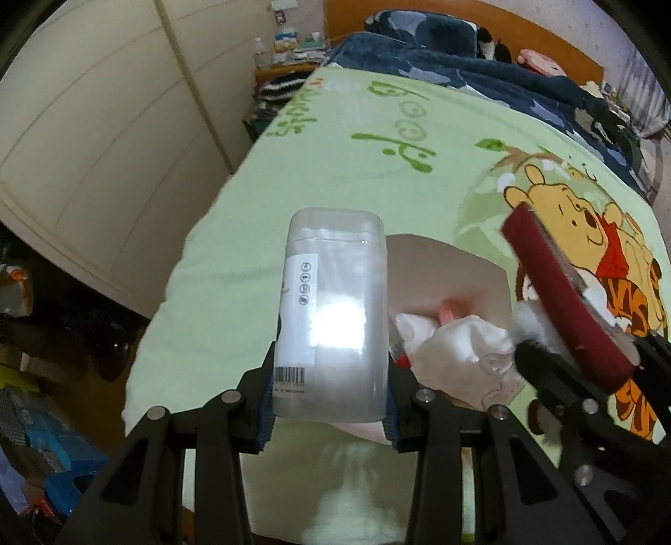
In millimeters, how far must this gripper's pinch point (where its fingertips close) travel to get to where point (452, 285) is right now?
165

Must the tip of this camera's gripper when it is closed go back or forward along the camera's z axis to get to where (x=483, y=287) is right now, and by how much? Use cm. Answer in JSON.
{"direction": "forward", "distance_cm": 8.1}

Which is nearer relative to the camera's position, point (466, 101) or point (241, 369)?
point (241, 369)

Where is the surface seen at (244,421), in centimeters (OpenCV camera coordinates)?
(-2.7, 4.4, 7.0)

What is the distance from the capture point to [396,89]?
24.83 inches

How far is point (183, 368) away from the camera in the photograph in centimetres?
33.5

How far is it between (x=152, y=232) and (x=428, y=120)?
1055 millimetres

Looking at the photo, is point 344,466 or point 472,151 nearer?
point 344,466

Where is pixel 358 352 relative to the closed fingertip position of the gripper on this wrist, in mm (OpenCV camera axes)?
(10, -12, -50)

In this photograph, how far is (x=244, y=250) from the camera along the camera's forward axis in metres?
0.408

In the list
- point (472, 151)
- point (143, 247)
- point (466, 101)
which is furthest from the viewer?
point (143, 247)

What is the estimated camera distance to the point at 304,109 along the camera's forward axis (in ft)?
1.914

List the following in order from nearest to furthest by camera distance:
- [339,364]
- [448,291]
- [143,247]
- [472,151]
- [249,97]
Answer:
[339,364] < [448,291] < [472,151] < [143,247] < [249,97]

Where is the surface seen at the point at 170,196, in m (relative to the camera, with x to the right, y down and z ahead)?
(-0.678, -0.361, 0.913)

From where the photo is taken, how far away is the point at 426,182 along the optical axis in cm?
44.7

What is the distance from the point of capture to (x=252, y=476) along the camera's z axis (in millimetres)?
267

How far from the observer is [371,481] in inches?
10.12

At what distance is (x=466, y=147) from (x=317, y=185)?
14.87 inches

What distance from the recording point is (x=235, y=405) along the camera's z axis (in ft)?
0.235

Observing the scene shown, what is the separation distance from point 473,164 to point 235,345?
0.587m

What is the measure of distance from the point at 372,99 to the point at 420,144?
249mm

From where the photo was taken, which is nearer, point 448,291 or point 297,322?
point 297,322

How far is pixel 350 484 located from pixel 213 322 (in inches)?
11.99

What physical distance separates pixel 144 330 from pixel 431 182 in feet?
4.120

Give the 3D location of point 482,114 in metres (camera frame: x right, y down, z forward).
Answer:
(0.465, -0.504, 0.560)

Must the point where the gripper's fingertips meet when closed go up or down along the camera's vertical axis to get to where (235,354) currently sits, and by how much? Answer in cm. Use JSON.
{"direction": "down", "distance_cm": 7.1}

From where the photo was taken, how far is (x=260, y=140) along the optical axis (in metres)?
0.548
